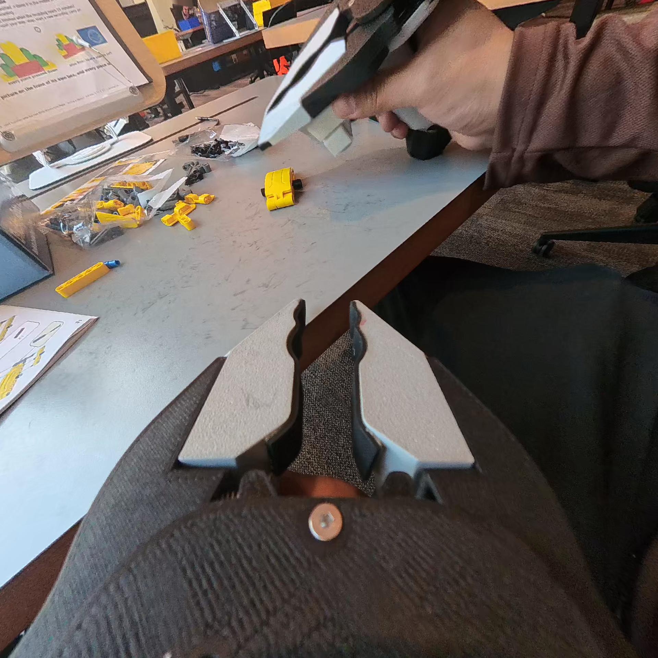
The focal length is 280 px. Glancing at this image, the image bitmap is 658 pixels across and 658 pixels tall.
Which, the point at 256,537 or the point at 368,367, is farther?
the point at 368,367

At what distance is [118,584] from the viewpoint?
4.3cm

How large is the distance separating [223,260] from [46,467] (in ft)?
0.509

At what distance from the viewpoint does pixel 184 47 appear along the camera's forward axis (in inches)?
162.44

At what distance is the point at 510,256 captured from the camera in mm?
1060

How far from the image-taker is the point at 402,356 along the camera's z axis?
94 mm

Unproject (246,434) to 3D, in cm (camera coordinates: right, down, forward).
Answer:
(-2.1, 2.6, 6.9)

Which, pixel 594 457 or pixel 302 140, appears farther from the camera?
pixel 302 140

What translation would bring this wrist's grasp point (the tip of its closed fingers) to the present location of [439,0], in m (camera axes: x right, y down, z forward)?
(0.067, -0.182, 0.014)

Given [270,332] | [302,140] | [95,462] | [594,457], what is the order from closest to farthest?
1. [270,332]
2. [95,462]
3. [594,457]
4. [302,140]

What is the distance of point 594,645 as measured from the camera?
1.55 inches

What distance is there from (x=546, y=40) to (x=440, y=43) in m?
0.057

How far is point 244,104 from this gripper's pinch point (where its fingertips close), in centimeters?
64.7

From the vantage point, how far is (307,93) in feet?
0.615

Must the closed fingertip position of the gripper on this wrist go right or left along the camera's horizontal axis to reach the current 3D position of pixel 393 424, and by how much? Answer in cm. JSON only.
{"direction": "right", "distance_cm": 1.7}

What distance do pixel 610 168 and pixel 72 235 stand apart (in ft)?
1.474

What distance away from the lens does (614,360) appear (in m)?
0.187

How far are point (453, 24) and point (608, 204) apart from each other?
1.471 metres

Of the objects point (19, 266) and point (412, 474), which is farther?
point (19, 266)

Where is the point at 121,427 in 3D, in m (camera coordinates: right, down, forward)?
(-0.103, 0.049, 0.137)

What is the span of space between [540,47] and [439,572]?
0.249 meters

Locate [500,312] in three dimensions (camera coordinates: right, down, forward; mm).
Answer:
(146, -14, 234)

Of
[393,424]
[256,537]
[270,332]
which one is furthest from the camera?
[270,332]

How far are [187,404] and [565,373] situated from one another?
0.233m

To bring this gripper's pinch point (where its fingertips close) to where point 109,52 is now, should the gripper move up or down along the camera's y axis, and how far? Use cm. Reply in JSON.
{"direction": "up", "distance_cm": 43.3}

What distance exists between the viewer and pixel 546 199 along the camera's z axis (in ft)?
4.029

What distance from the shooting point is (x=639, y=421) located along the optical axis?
16.5 centimetres
